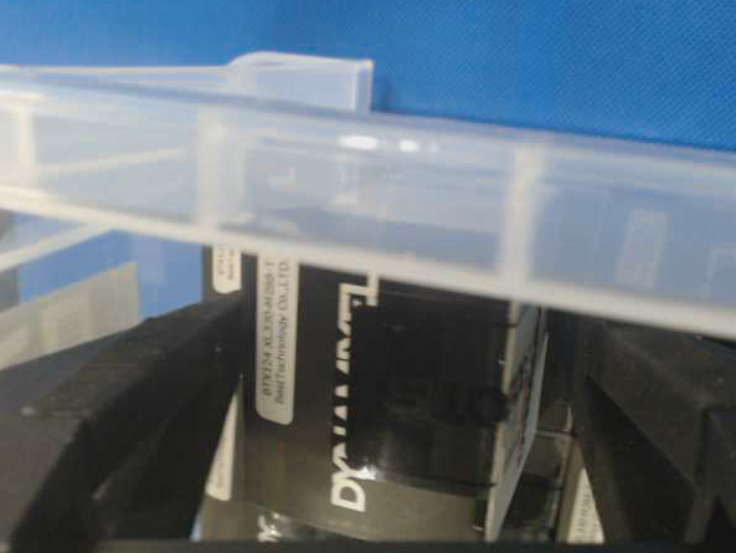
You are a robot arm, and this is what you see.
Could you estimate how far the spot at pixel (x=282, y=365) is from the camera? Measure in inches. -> 5.7 in
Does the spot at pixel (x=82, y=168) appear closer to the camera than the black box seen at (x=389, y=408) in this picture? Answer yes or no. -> yes
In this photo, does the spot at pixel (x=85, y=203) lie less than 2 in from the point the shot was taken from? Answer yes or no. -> no
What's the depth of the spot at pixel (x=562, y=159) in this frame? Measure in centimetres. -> 7.1 cm
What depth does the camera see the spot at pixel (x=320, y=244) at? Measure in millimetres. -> 77 mm
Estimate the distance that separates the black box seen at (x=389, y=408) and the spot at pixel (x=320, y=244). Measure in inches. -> 2.6 in
